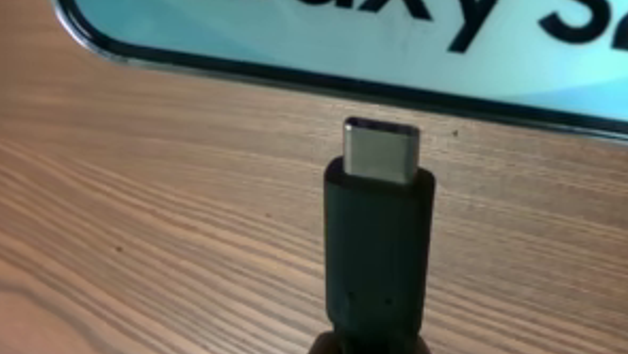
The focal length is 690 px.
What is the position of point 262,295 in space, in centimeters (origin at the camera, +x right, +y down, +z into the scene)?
(-2.8, 6.7, 41.2)

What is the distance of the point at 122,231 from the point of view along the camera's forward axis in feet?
1.577

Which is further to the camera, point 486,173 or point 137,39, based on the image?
point 486,173

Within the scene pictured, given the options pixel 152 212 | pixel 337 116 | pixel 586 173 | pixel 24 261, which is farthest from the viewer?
pixel 24 261

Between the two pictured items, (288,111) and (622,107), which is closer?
(622,107)

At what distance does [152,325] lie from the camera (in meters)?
0.463

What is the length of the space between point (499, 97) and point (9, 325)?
0.550 meters

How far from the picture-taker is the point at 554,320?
315 mm

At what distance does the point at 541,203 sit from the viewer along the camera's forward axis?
1.041 feet

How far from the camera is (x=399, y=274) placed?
0.087 meters

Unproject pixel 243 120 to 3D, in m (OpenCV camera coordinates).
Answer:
(-0.041, -0.035, 0.421)

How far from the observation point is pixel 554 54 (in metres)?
0.069

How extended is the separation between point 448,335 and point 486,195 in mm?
72

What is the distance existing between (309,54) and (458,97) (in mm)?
17

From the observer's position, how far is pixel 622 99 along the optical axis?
69 mm

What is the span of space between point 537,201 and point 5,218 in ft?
1.365

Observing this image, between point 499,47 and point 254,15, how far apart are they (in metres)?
0.027

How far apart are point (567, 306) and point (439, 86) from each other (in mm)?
267

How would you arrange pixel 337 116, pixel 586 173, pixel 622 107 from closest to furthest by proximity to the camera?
1. pixel 622 107
2. pixel 586 173
3. pixel 337 116

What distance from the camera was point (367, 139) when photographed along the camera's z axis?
0.084 m

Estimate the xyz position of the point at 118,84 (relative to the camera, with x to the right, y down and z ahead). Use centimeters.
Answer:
(-13.4, -6.5, 48.7)

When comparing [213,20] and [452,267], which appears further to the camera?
[452,267]

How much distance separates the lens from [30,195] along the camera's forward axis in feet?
1.766
